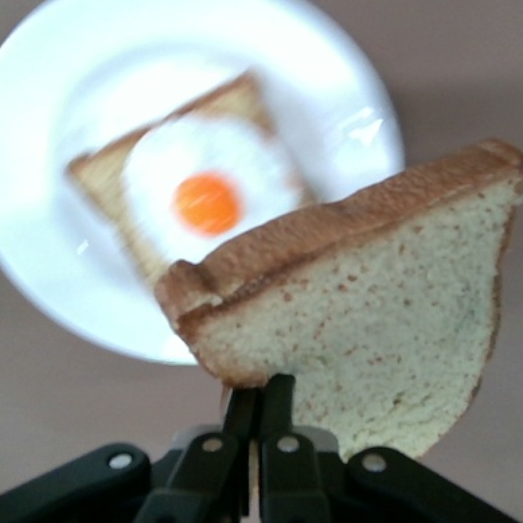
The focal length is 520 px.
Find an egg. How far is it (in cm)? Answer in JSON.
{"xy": [206, 178], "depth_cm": 26.4}
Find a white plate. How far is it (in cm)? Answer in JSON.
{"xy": [140, 36], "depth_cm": 25.6}
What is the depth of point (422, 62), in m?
0.288
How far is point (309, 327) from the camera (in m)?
0.151
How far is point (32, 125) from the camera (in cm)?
26.7
